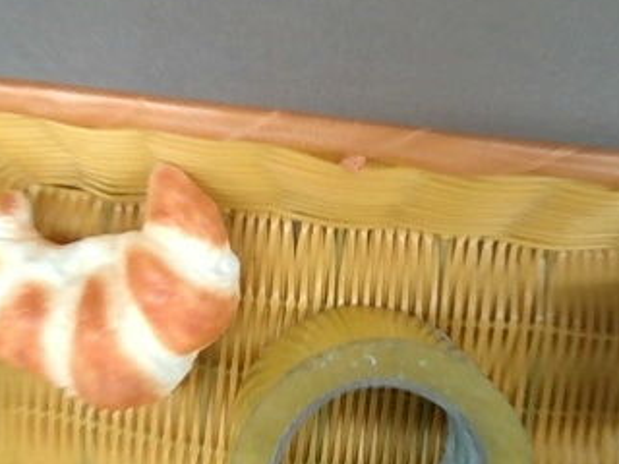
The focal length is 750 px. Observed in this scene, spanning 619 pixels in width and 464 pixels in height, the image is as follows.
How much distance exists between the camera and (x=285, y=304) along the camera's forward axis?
30.7cm

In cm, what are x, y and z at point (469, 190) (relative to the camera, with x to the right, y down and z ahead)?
(5.3, -1.4, 25.8)

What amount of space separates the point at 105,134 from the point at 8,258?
2.32 inches

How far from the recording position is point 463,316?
31.3 cm

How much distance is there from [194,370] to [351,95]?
128 mm

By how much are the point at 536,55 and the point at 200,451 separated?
0.212 meters

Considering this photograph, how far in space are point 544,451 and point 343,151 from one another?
16.8cm

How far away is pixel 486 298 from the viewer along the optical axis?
1.018 ft

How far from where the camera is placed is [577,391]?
317 millimetres

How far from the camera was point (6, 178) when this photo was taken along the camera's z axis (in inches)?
10.98

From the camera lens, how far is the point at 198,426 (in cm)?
31.0

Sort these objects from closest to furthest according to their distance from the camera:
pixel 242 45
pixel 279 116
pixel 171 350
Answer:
pixel 279 116
pixel 171 350
pixel 242 45

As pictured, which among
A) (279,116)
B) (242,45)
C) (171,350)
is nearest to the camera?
(279,116)

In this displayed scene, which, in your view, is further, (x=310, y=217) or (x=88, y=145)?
(x=310, y=217)

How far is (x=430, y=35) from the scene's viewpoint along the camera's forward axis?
0.985ft

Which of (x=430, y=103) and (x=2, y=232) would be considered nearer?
(x=2, y=232)

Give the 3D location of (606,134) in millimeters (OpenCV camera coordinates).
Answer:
(118, -38, 308)

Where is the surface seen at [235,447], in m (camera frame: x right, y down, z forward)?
(-0.026, 0.077, 0.260)

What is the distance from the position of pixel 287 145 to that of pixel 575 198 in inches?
3.91

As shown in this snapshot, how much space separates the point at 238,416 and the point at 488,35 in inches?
6.91

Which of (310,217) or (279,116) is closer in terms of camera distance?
(279,116)

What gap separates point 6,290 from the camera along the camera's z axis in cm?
25.8

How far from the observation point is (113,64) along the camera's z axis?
294 mm
